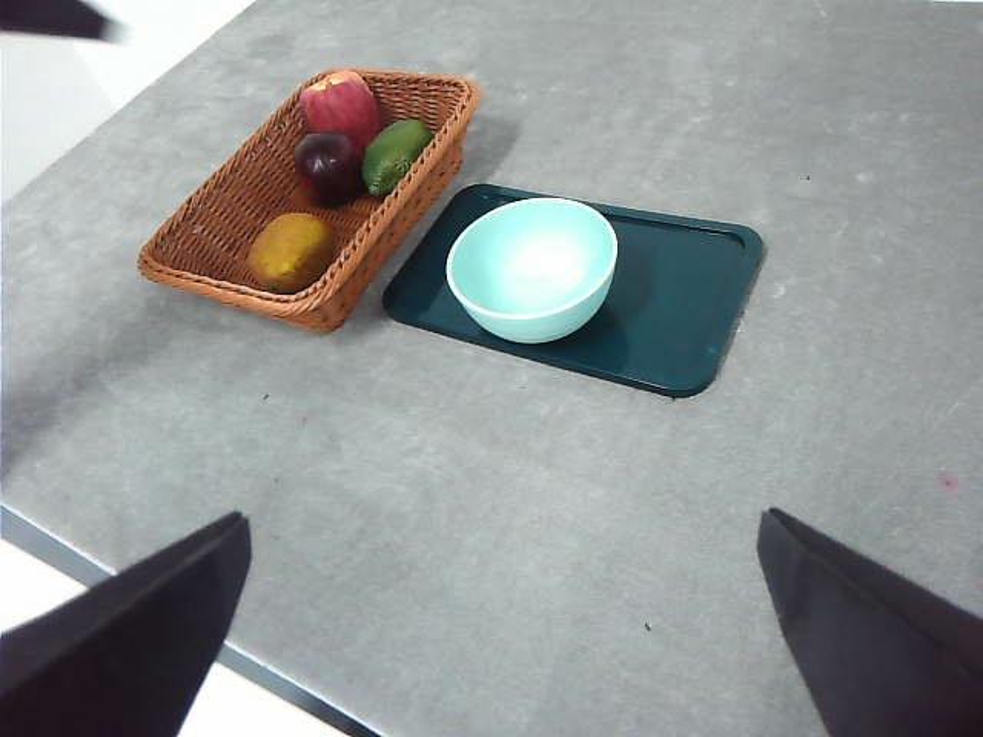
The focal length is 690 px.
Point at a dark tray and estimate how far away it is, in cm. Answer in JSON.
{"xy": [676, 306], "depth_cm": 49.8}
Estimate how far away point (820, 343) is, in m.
0.461
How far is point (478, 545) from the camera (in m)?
0.418
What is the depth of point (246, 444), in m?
0.499
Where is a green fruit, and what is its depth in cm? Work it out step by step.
Pixel: (393, 154)
Edge pixels: (365, 186), (418, 121)
Apparent span = √((418 − 365)² + (186 − 121)²) = 84 px
True span ≈ 7.4 cm
Depth = focal length × true span ÷ apparent span = 690 × 7.4 ÷ 84 = 60.8 cm
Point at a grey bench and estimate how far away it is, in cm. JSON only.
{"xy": [507, 475], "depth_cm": 44.4}
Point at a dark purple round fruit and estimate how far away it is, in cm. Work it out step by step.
Pixel: (326, 160)
Edge pixels: (306, 180), (357, 152)
Apparent span = √((357 − 306)² + (180 − 152)²) = 58 px
True span ≈ 5.0 cm
Depth = focal length × true span ÷ apparent span = 690 × 5.0 ÷ 58 = 59.5 cm
